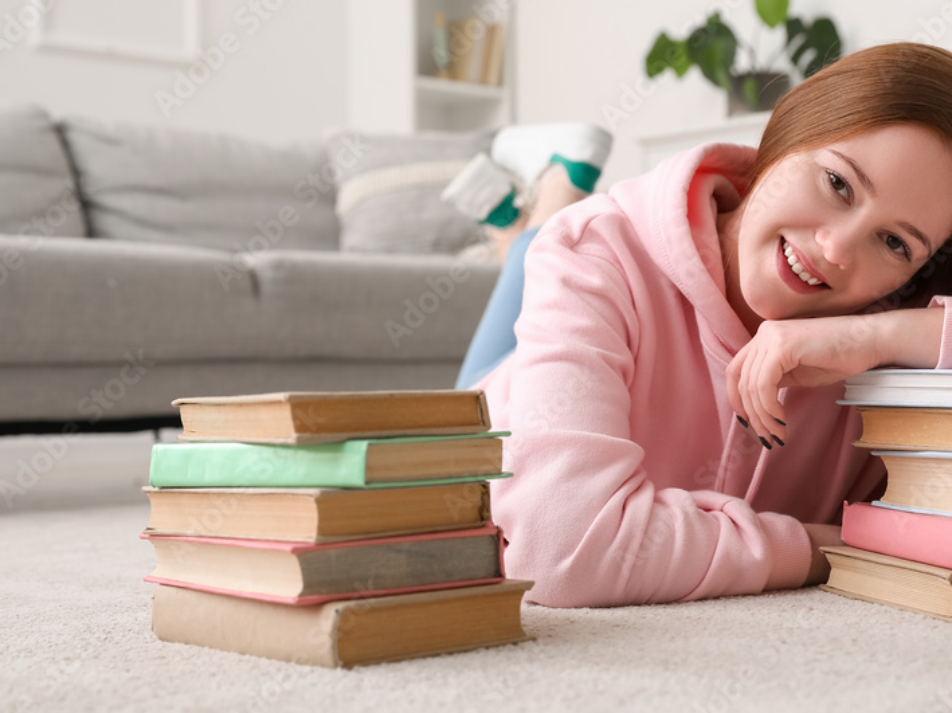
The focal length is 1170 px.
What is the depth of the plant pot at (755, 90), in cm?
387.9
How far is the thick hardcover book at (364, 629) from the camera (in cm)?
84.3
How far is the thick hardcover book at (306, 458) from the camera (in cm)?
85.0
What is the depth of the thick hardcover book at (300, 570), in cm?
84.4
